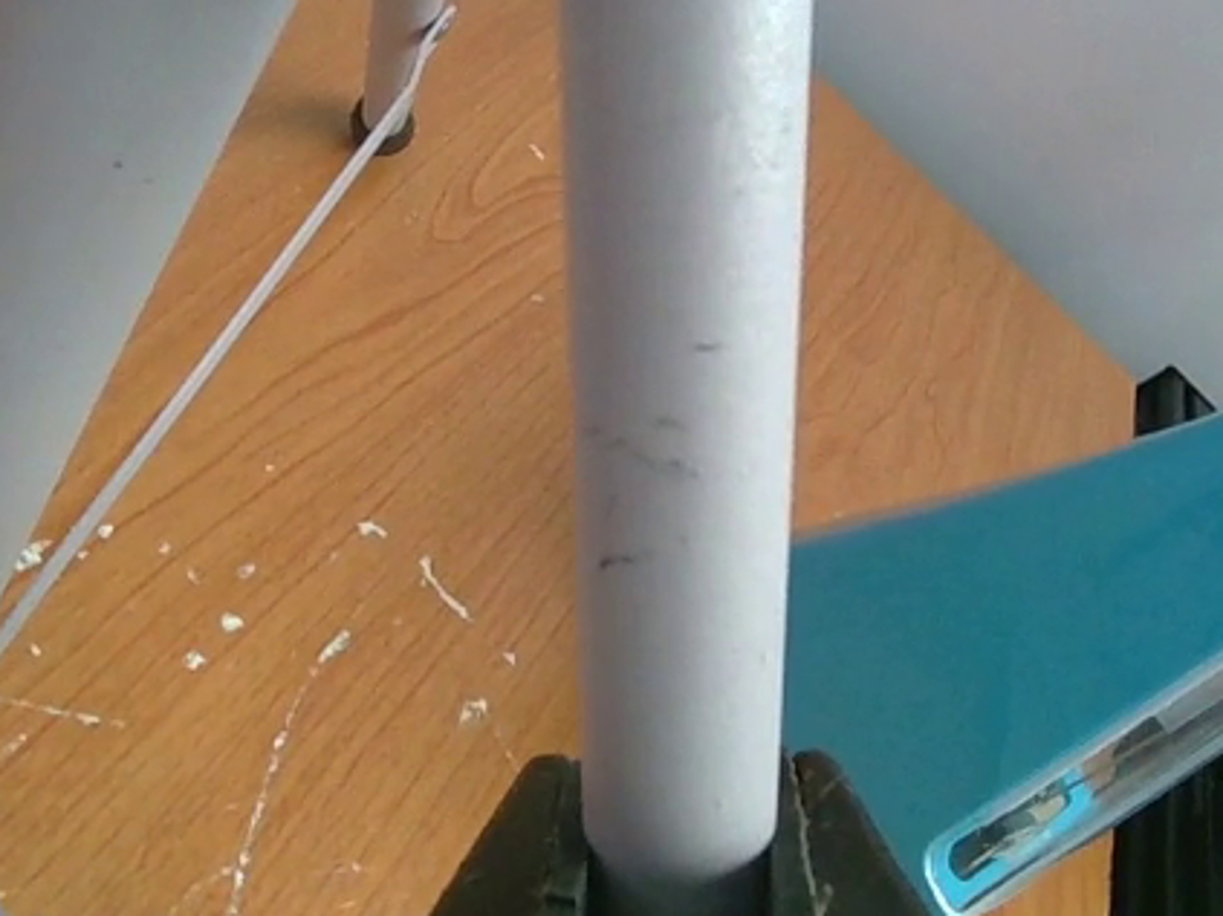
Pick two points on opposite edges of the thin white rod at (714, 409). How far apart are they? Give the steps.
Physical span ≈ 1.2 cm
Opposite edges: (575, 403), (794, 413)
Apparent span = √((794 − 575)² + (413 − 403)²) = 219 px
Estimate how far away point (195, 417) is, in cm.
27.6
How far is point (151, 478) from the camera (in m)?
0.261
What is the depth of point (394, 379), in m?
0.321
